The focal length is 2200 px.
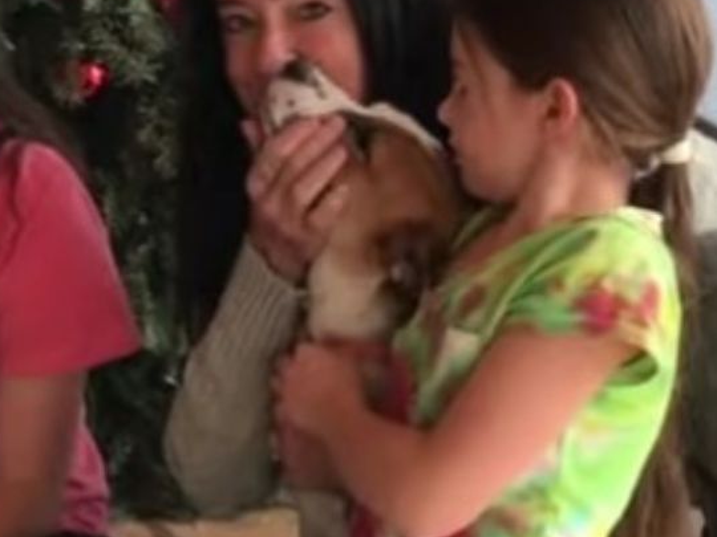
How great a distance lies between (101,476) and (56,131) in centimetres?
33

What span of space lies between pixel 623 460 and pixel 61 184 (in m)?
0.64

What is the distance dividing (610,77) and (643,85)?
0.03 meters

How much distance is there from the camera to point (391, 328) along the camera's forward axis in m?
1.61

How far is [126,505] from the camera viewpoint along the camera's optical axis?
8.71ft

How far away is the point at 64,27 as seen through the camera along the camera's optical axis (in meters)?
2.50

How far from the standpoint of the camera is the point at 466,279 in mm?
1518

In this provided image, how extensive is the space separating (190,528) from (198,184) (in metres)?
0.84

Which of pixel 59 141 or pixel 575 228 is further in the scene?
pixel 59 141

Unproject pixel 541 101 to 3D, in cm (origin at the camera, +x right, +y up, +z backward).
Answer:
(12, 11, -148)

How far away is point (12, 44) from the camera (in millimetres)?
2512

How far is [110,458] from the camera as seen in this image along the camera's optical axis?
104 inches

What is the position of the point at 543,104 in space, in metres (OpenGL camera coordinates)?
(0.12, 0.11, -1.48)

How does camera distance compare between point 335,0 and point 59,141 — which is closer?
point 335,0

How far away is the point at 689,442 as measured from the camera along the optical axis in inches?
73.0

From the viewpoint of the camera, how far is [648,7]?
1.47 metres

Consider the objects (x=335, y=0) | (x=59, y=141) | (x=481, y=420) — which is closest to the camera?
(x=481, y=420)

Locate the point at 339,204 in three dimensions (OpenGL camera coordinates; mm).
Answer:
(-14, 46, -1591)

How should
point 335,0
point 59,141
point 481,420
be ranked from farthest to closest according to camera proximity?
1. point 59,141
2. point 335,0
3. point 481,420

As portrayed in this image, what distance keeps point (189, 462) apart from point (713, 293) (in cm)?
45

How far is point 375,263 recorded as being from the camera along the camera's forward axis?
1.61 meters

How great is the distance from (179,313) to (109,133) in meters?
0.42
